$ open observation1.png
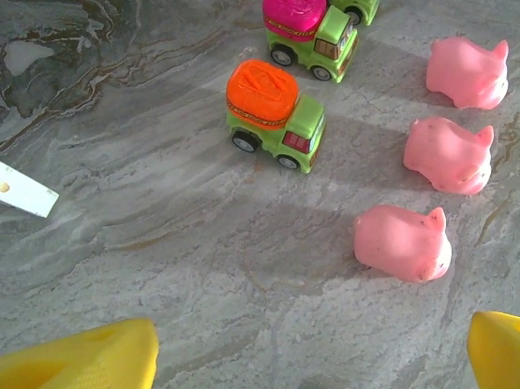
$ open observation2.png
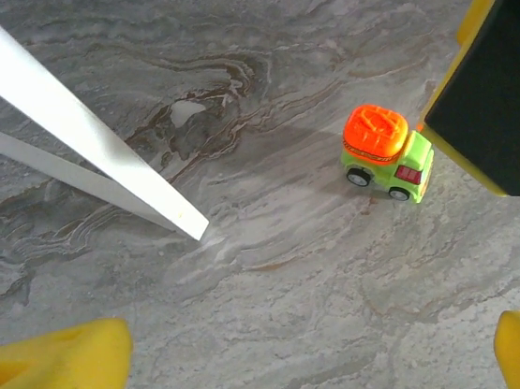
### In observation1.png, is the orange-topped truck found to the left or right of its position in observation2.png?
left

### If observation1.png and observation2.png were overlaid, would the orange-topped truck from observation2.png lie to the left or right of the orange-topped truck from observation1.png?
right

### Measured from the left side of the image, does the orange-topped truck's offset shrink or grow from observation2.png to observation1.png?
shrink

